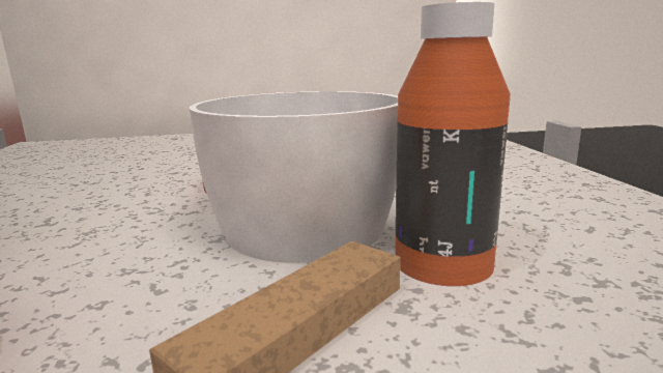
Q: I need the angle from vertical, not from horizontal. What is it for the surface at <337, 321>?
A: 0°
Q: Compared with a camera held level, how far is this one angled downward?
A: 17°
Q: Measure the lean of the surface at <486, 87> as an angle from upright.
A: 25°
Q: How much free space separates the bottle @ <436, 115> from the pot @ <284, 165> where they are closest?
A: 0.5 cm
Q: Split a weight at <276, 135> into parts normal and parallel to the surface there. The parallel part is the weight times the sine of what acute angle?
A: 89°
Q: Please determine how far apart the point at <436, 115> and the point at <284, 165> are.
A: 7.0 cm
